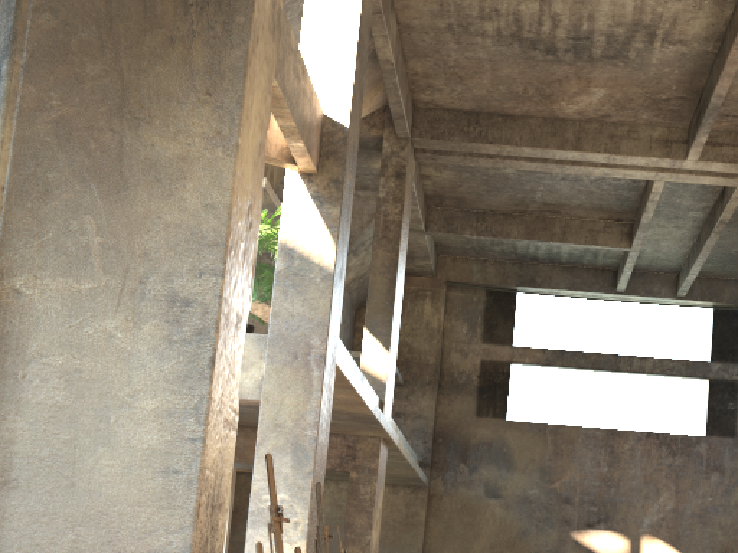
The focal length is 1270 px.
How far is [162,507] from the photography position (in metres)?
5.90

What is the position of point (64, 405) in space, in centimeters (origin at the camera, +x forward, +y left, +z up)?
(607, 142, -61)

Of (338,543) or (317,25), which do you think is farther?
(338,543)

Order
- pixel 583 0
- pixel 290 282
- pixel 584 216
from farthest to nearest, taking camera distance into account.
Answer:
pixel 584 216 > pixel 583 0 > pixel 290 282

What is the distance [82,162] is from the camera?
20.9 feet

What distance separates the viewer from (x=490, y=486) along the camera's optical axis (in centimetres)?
2906

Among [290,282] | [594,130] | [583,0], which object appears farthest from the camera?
[594,130]

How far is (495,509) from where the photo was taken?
2891 cm

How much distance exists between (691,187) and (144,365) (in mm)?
18972

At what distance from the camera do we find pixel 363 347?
20.5 metres

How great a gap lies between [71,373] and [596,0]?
12.4 metres

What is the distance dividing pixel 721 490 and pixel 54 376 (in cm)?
2471

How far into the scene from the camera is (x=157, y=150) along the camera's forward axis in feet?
20.8

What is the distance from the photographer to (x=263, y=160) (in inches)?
269

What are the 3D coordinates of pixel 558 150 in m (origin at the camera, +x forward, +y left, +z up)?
(20.97, -3.11, 2.06)

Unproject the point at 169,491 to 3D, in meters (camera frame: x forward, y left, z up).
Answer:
(5.91, 0.92, -1.00)

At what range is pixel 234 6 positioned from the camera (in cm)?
648

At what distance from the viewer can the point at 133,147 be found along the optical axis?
635cm

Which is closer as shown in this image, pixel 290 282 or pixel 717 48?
pixel 290 282

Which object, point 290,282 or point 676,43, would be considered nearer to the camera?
point 290,282

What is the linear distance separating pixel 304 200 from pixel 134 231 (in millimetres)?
7254

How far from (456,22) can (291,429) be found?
7598mm

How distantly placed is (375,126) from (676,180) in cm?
520
